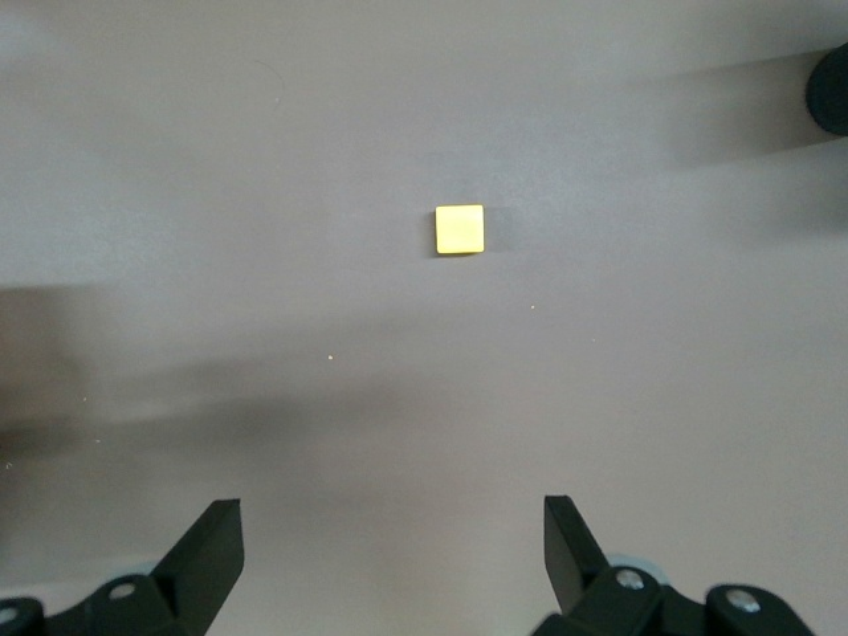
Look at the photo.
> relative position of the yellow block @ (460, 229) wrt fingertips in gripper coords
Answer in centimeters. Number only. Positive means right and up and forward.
(5.0, 11.0, 39.7)
